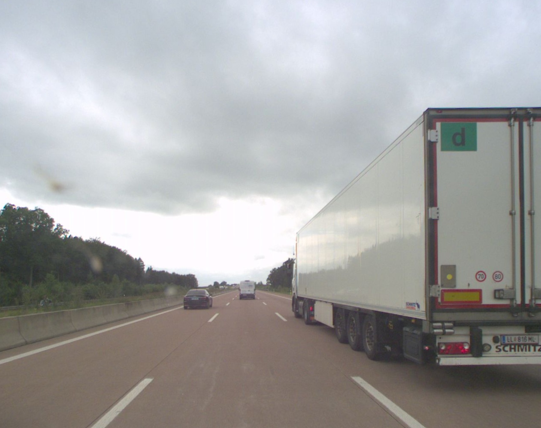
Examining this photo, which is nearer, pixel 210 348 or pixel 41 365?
pixel 41 365

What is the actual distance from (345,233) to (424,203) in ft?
14.6

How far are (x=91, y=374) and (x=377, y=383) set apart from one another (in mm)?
4933

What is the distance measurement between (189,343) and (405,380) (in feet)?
20.5

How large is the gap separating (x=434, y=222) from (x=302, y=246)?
12.0 m

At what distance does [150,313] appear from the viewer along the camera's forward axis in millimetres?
24454

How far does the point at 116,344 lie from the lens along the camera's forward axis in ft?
35.7

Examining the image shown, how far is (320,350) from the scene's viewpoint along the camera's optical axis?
9584mm

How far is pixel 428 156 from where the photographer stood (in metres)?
5.91

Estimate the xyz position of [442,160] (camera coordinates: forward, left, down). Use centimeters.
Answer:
(556, -212, -62)

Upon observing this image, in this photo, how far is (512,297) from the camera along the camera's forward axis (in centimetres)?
476

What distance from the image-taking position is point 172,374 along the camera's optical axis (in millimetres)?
6855

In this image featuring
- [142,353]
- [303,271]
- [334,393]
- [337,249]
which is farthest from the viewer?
[303,271]

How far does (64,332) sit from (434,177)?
12680 millimetres

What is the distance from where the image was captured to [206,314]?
2290 centimetres

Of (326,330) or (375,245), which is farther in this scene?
(326,330)

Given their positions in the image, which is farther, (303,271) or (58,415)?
(303,271)

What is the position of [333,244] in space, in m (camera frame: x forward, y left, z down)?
(11.80, -1.74, 0.85)

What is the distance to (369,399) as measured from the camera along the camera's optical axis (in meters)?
5.37

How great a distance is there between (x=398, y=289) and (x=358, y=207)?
9.48ft

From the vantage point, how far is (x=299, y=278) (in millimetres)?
18731

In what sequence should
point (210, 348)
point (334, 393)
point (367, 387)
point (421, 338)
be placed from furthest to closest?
point (210, 348), point (421, 338), point (367, 387), point (334, 393)

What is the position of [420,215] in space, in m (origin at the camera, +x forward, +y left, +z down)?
(6.10, -2.09, 0.06)
